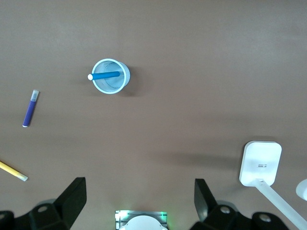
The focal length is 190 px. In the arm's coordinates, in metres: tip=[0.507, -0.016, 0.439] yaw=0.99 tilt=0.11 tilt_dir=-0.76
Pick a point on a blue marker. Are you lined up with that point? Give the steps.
Blue marker: at (105, 75)
Going straight down, the gripper lands at: (152, 103)
Offset right in the picture ≈ -0.121 m
Offset up in the picture ≈ 0.090 m
Picture right, in the arm's axes = (cos(yaw), sin(yaw)) = (cos(0.99), sin(0.99)) = (0.549, 0.836)
Picture up, in the arm's axes = (-sin(yaw), cos(yaw)) = (-0.836, 0.549)
Move = offset right · picture right + offset up · picture up = -0.121 · (0.549, 0.836) + 0.090 · (-0.836, 0.549) = (-0.142, -0.052) m
Target = tip + move = (0.507, -0.016) + (-0.142, -0.052) = (0.365, -0.068) m
Length of the move = √((-0.142)² + (-0.052)²) = 0.151 m
Lined up (within 0.02 m)? 0.151 ≥ 0.02, so no
